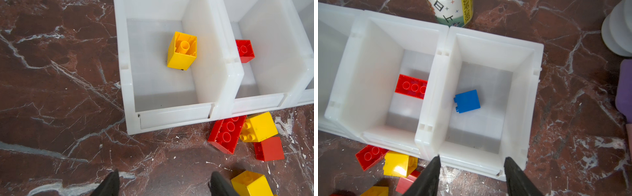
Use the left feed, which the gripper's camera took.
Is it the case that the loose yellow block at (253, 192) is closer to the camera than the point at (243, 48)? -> yes
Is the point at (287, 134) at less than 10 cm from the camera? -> no
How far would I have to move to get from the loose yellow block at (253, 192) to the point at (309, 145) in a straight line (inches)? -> about 6.7 in
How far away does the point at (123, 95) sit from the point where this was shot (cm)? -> about 13.5 cm
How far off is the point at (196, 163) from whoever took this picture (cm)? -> about 19.9 cm
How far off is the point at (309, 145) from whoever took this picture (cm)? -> about 24.0 cm
